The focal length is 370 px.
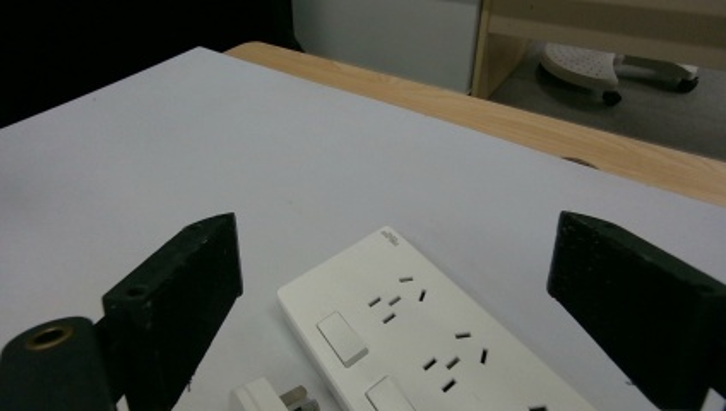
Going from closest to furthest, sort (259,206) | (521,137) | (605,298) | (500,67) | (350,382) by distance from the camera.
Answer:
(605,298)
(350,382)
(259,206)
(521,137)
(500,67)

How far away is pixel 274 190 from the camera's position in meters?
0.316

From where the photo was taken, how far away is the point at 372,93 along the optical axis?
46.7cm

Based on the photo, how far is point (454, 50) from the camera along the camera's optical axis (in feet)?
4.458

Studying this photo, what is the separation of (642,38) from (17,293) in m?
1.465

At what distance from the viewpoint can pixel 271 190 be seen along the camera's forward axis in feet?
1.039

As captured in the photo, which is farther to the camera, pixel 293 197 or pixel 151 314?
pixel 293 197

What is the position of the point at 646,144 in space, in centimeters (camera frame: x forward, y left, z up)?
(36.2, -27.8, 5.9)

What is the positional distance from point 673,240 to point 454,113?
24.0 centimetres

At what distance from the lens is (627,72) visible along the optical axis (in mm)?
1654

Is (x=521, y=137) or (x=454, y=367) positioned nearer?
(x=454, y=367)

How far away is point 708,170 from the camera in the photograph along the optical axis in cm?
32.6

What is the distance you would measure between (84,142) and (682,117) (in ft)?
5.917

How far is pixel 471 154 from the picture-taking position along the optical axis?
0.334 metres

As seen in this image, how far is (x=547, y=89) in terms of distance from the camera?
1.584 m

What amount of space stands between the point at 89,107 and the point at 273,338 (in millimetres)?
418

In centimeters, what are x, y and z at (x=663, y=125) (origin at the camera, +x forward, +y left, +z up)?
(134.9, -110.0, 29.0)

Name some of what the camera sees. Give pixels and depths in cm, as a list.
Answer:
- smooth white plastic power strip (411, 341): 18.8 cm
